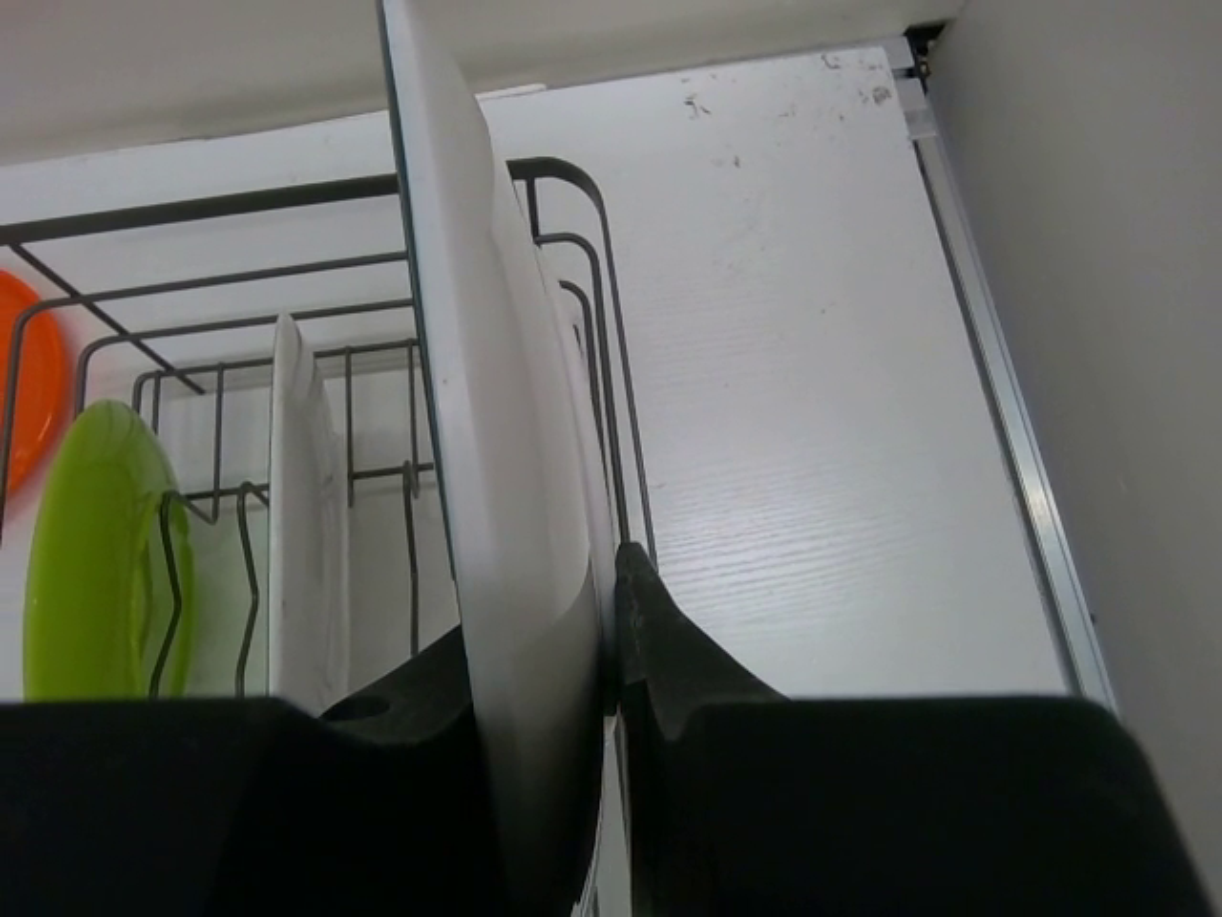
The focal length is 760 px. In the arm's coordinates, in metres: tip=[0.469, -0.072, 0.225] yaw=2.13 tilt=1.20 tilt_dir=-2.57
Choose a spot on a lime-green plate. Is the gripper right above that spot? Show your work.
Lime-green plate: pixel (100, 593)
Spot straight below the gripper: (588, 561)
Gap right in the picture: about -0.152 m
Gap up in the picture: about 0.006 m, ignoring height (the point only appears below the landing spot because of the viewpoint)
Picture right, in the arm's axes = (cos(yaw), sin(yaw)) = (cos(2.13), sin(2.13)) = (-0.531, 0.848)
Picture up, in the arm's axes = (-sin(yaw), cos(yaw)) = (-0.848, -0.531)
Move = gap right * picture right + gap up * picture up = -0.152 * (-0.531, 0.848) + 0.006 * (-0.848, -0.531) = (0.076, -0.132) m
Goal = tip + move = (0.469, -0.072) + (0.076, -0.132) = (0.545, -0.204) m
Distance to move = sqrt(0.076^2 + (-0.132)^2) = 0.152 m
Lined up (within 0.02 m)? 0.152 >= 0.02, so no
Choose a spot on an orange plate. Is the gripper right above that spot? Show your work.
Orange plate: pixel (44, 362)
Spot straight below the gripper: (588, 561)
Gap right in the picture: about -0.280 m
Gap up in the picture: about 0.137 m
Picture right, in the arm's axes = (cos(yaw), sin(yaw)) = (cos(2.13), sin(2.13)) = (-0.531, 0.848)
Picture up, in the arm's axes = (-sin(yaw), cos(yaw)) = (-0.848, -0.531)
Move = gap right * picture right + gap up * picture up = -0.280 * (-0.531, 0.848) + 0.137 * (-0.848, -0.531) = (0.033, -0.310) m
Goal = tip + move = (0.469, -0.072) + (0.033, -0.310) = (0.502, -0.382) m
Distance to move = sqrt(0.033^2 + (-0.310)^2) = 0.312 m
Lined up (within 0.02 m)? 0.312 >= 0.02, so no
